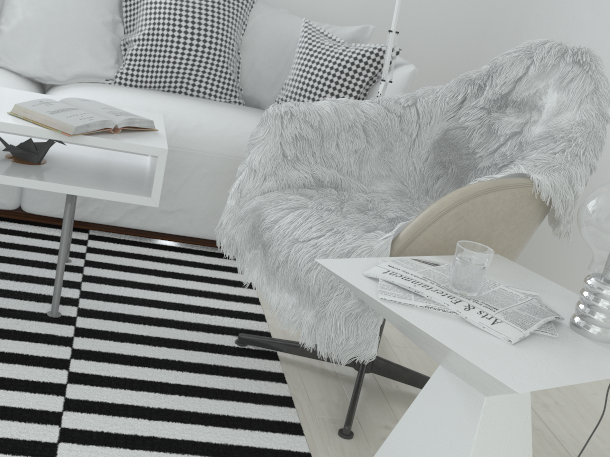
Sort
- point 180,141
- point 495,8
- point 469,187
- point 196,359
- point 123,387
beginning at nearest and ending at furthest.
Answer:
1. point 469,187
2. point 123,387
3. point 196,359
4. point 180,141
5. point 495,8

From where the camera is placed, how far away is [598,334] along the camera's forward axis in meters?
1.56

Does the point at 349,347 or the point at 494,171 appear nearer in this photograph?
the point at 349,347

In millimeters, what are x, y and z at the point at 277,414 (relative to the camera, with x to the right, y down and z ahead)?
(-67, 451, 2136)

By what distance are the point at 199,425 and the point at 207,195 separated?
1206 millimetres

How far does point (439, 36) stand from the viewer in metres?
4.14

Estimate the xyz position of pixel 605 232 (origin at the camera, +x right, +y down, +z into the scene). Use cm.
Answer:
(49, 1, 149)

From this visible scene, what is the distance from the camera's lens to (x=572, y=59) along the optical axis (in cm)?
236

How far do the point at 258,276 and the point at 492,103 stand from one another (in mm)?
808

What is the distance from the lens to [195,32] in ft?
11.1

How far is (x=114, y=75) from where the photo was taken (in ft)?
11.0

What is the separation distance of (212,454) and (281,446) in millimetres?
176

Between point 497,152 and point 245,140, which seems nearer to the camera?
point 497,152

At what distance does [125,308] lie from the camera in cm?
253

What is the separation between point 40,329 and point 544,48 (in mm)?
1533

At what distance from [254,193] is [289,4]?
1918mm

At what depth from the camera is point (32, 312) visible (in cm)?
237

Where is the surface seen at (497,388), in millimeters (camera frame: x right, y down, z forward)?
(301, 251, 1400)

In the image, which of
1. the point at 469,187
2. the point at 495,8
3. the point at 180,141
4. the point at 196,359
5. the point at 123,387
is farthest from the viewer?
the point at 495,8

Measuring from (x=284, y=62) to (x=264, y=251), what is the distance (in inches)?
58.7

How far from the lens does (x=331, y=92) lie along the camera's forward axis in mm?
3222

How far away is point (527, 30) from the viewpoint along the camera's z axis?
12.4 ft

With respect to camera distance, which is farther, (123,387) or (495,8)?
(495,8)
